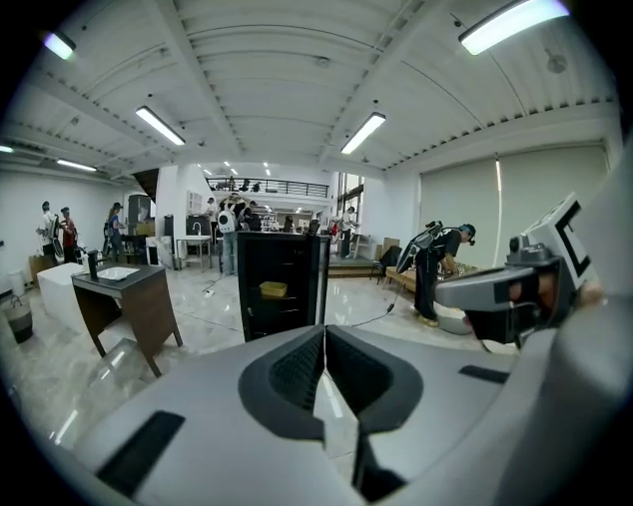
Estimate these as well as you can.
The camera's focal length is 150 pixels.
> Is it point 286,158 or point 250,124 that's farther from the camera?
Point 286,158
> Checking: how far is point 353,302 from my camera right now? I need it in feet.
7.5 ft
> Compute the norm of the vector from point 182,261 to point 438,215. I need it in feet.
19.6 ft
